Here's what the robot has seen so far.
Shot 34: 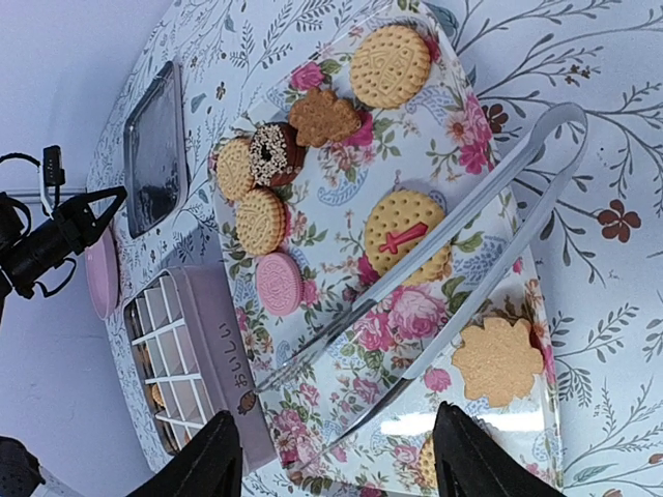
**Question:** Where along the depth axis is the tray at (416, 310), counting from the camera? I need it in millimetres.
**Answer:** About 179 mm.

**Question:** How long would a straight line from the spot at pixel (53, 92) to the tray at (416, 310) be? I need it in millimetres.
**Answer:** About 646 mm.

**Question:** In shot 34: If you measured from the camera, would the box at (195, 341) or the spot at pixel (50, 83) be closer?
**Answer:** The box at (195, 341).

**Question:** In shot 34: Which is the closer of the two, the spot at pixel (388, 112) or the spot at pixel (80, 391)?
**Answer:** The spot at pixel (388, 112).

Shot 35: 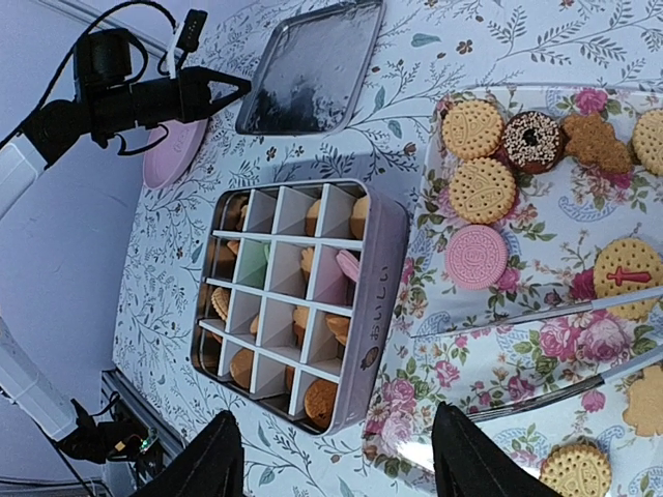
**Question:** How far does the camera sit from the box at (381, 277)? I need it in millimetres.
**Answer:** About 239 mm.

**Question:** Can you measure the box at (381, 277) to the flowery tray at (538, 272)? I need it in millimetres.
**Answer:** About 107 mm.

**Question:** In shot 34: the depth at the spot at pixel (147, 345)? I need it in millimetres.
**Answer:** About 326 mm.

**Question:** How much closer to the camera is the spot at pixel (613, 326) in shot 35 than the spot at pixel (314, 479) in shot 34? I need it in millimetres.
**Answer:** 78 mm.

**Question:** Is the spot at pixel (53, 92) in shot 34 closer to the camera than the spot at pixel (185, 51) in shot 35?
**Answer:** No.

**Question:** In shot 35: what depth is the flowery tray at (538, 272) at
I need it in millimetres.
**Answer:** About 198 mm.

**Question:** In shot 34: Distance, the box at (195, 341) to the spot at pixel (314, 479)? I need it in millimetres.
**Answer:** About 144 mm.

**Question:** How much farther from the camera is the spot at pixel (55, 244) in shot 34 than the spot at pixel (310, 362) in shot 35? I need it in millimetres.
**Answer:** 109 mm.

